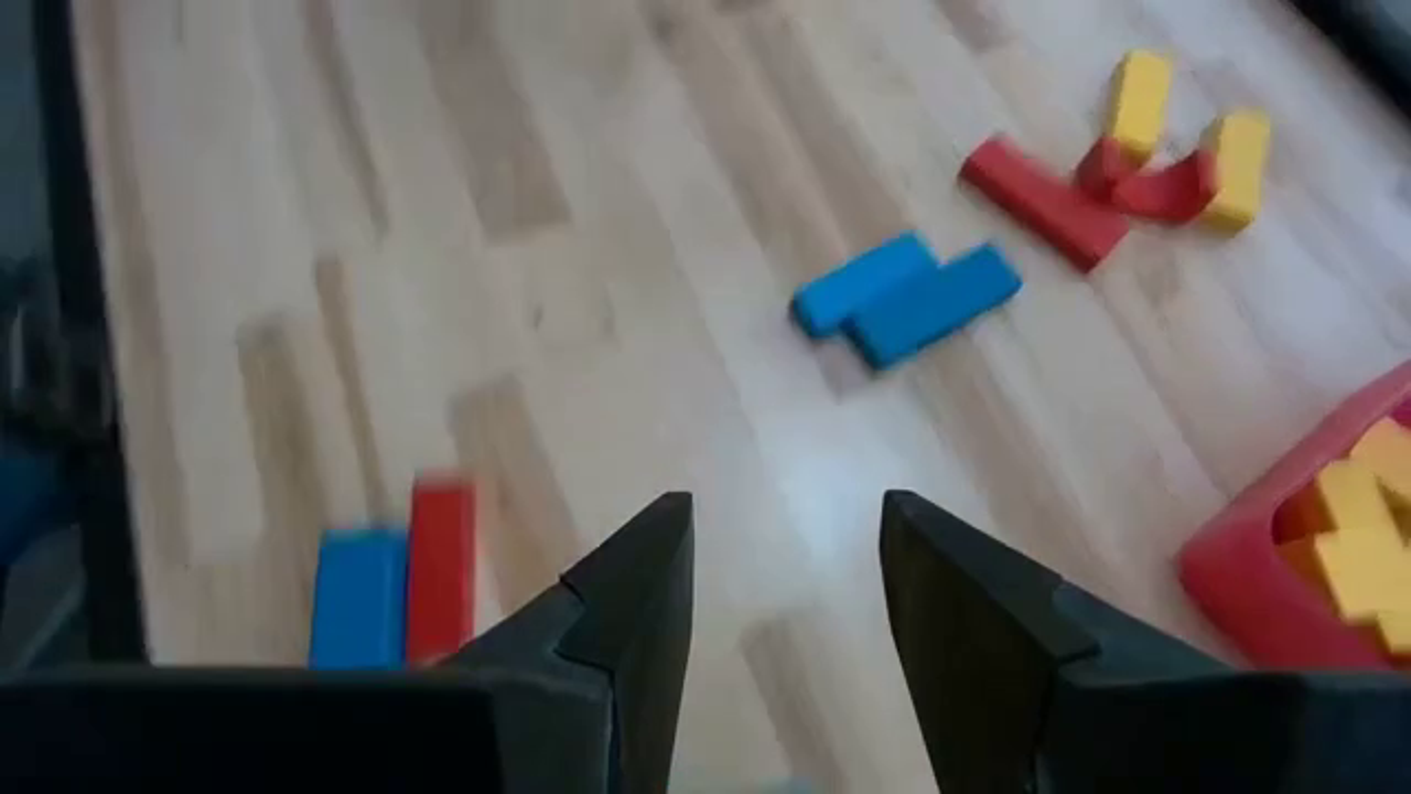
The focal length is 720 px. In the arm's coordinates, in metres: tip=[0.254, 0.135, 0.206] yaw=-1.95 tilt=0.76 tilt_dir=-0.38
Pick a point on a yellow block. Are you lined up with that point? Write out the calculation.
Yellow block: at (1143, 73)
Spot straight below the gripper: (741, 641)
Gap right in the image ≈ 0.238 m
Gap up in the image ≈ 0.316 m
Image right, in the arm's axes = (cos(yaw), sin(yaw)) = (cos(-1.95), sin(-1.95)) = (-0.370, -0.929)
Image up, in the arm's axes = (-sin(yaw), cos(yaw)) = (0.929, -0.370)
Move = gap right * image right + gap up * image up = 0.238 * (-0.370, -0.929) + 0.316 * (0.929, -0.370) = (0.206, -0.338) m
New position = tip + move = (0.254, 0.135) + (0.206, -0.338) = (0.460, -0.203) m
Length of the move = sqrt(0.206^2 + (-0.338)^2) = 0.396 m
Lined up (within 0.02 m)? 0.396 >= 0.02, so no
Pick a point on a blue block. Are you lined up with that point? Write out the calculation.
Blue block: at (830, 298)
Spot straight below the gripper: (741, 641)
Gap right in the image ≈ 0.044 m
Gap up in the image ≈ 0.160 m
Image right, in the arm's axes = (cos(yaw), sin(yaw)) = (cos(-1.95), sin(-1.95)) = (-0.370, -0.929)
Image up, in the arm's axes = (-sin(yaw), cos(yaw)) = (0.929, -0.370)
Move = gap right * image right + gap up * image up = 0.044 * (-0.370, -0.929) + 0.160 * (0.929, -0.370) = (0.132, -0.100) m
New position = tip + move = (0.254, 0.135) + (0.132, -0.100) = (0.386, 0.035) m
Length of the move = sqrt(0.132^2 + (-0.100)^2) = 0.166 m
Lined up (within 0.02 m)? 0.166 >= 0.02, so no
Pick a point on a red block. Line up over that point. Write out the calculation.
Red block: at (1081, 228)
Spot straight below the gripper: (741, 641)
Gap right in the image ≈ 0.180 m
Gap up in the image ≈ 0.207 m
Image right, in the arm's axes = (cos(yaw), sin(yaw)) = (cos(-1.95), sin(-1.95)) = (-0.370, -0.929)
Image up, in the arm's axes = (-sin(yaw), cos(yaw)) = (0.929, -0.370)
Move = gap right * image right + gap up * image up = 0.180 * (-0.370, -0.929) + 0.207 * (0.929, -0.370) = (0.126, -0.244) m
New position = tip + move = (0.254, 0.135) + (0.126, -0.244) = (0.380, -0.109) m
Length of the move = sqrt(0.126^2 + (-0.244)^2) = 0.275 m
Lined up before the move (within 0.02 m)? 0.275 >= 0.02, so no
